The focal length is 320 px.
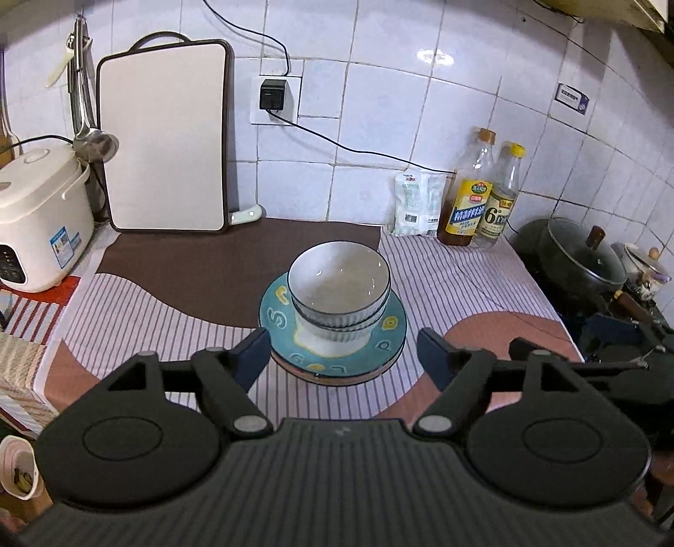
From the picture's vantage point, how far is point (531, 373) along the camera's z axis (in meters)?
0.07

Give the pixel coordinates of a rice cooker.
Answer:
(38, 219)

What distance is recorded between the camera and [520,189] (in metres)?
0.66

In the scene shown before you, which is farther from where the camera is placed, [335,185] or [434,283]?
[335,185]

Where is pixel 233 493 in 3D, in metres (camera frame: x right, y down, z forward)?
(-0.018, 0.040, 0.040)

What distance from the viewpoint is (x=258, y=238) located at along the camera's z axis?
59.0 centimetres

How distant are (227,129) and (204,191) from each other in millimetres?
122

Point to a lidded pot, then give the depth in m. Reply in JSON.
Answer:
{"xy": [586, 257], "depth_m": 0.525}

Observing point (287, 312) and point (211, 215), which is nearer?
point (287, 312)

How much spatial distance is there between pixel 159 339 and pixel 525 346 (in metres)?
0.44

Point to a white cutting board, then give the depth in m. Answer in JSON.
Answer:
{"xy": [164, 139], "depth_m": 0.471}

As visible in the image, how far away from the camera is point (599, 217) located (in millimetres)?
735

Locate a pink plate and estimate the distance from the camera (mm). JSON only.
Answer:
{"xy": [337, 381], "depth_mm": 349}

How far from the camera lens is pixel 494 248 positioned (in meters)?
0.68

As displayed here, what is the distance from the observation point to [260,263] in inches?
21.21

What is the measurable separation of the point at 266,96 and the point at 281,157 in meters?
0.16

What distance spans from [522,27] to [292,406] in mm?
758

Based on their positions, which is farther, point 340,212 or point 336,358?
point 340,212

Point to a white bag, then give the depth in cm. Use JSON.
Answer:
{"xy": [415, 206], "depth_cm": 62.0}

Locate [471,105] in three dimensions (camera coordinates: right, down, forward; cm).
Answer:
(25.7, -30.1, 52.6)

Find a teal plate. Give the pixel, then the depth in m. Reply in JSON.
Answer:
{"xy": [278, 320], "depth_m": 0.417}

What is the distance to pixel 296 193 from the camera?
0.63 metres

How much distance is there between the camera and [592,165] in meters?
0.62
